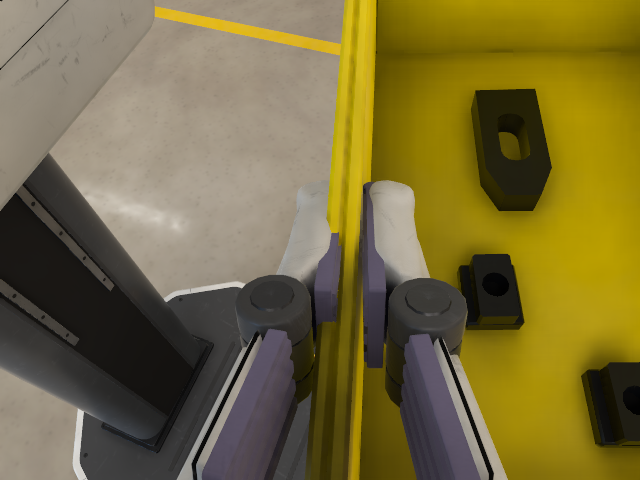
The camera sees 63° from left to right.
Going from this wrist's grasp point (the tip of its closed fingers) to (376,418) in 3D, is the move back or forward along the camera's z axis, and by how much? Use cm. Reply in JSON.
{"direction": "forward", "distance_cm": 7.5}

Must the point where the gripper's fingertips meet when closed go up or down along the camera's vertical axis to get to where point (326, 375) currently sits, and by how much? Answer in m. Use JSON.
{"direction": "down", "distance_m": 0.025}

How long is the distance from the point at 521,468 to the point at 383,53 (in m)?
0.23

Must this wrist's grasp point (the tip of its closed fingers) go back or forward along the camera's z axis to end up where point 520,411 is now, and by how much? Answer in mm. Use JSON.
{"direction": "forward", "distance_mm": 72}

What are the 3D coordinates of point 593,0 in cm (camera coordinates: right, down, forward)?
(14.1, -12.3, 27.0)

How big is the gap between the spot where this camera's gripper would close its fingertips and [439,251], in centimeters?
11.8

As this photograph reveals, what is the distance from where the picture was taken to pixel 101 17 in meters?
0.33

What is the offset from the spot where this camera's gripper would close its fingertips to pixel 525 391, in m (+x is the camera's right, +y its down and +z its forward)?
(0.074, 0.059, 0.075)

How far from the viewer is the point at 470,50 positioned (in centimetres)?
30.4

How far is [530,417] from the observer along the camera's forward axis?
206mm

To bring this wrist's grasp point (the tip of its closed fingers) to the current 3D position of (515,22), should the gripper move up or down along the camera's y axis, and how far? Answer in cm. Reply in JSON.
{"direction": "up", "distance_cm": 12.0}

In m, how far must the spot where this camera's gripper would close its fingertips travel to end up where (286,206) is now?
1.49

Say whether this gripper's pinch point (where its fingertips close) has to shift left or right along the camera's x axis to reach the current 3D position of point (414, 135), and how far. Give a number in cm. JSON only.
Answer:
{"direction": "right", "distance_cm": 4.1}

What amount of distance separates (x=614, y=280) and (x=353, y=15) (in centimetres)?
16.4

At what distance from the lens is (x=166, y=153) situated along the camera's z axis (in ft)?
5.80

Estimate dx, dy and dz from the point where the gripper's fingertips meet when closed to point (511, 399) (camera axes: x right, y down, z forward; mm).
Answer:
(68, 62, 74)

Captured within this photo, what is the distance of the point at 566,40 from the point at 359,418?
0.792 ft

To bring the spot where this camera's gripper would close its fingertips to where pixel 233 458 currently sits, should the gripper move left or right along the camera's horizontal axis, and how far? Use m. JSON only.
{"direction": "left", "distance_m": 0.021}

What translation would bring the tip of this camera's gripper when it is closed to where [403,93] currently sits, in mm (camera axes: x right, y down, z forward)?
(38, -84, 158)

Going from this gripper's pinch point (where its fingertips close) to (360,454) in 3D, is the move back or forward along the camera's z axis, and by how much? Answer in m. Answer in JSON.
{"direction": "forward", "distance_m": 0.069}
